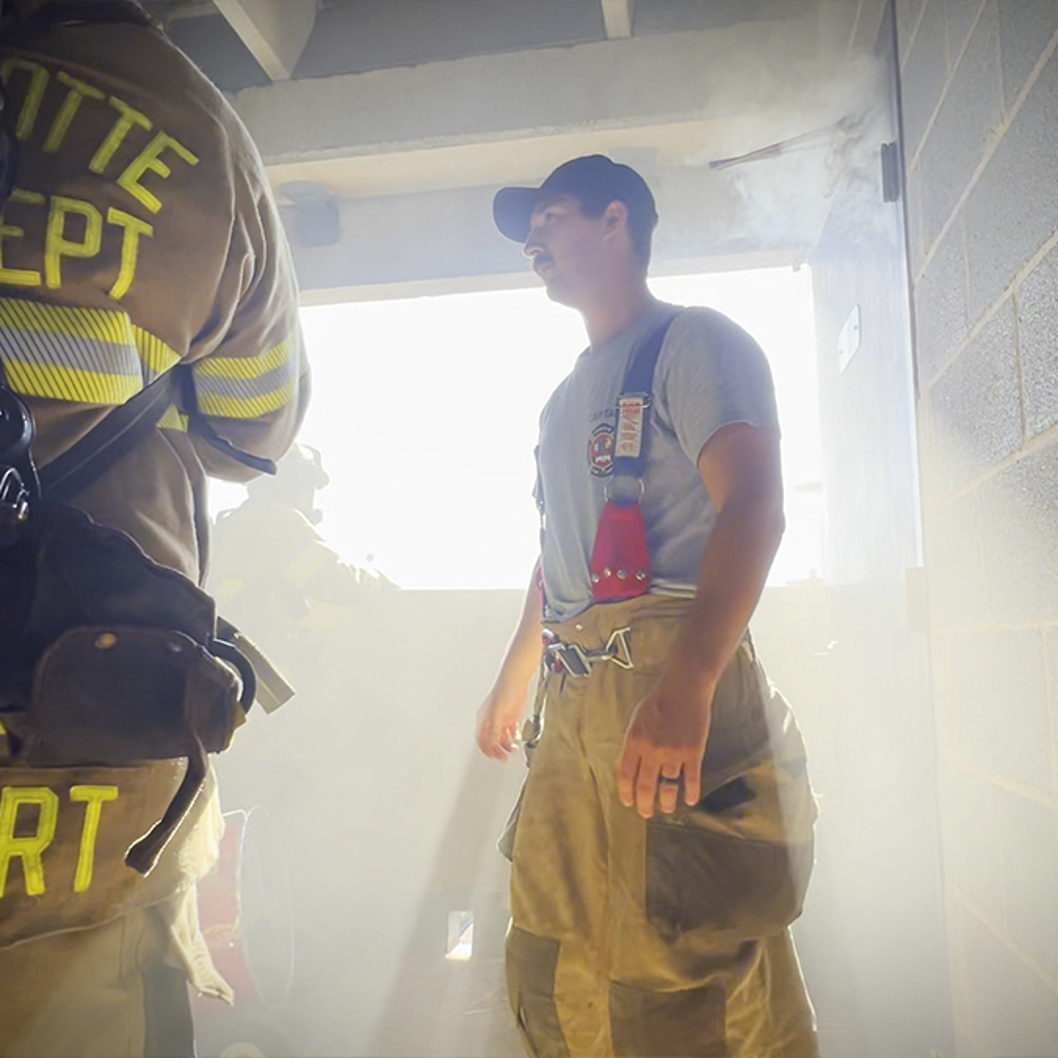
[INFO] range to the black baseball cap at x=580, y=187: 154.6 centimeters
